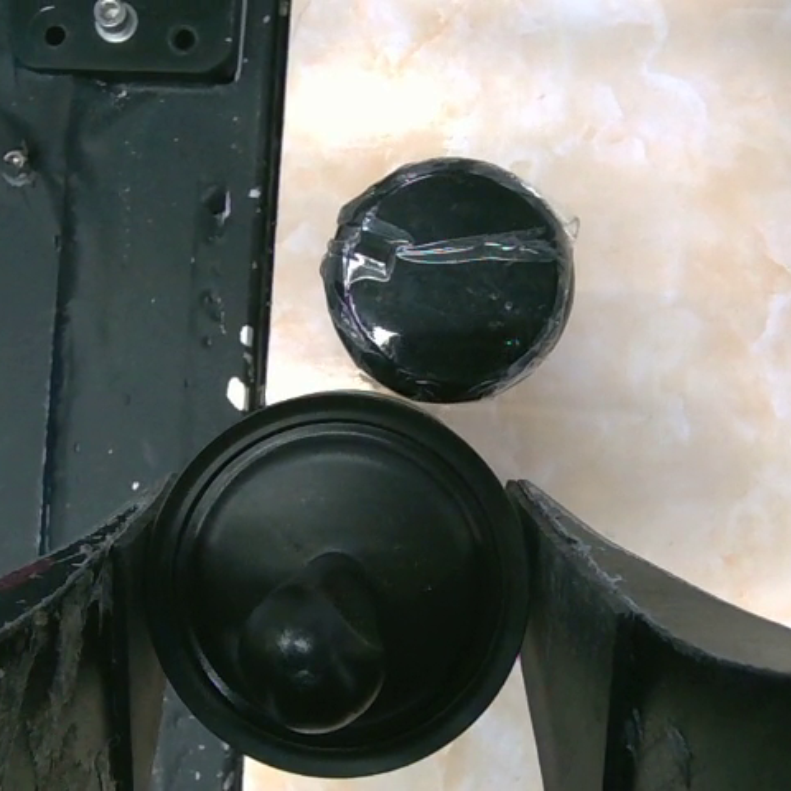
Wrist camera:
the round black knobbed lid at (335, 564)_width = 5.9 cm
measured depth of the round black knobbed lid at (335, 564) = 10.5 cm
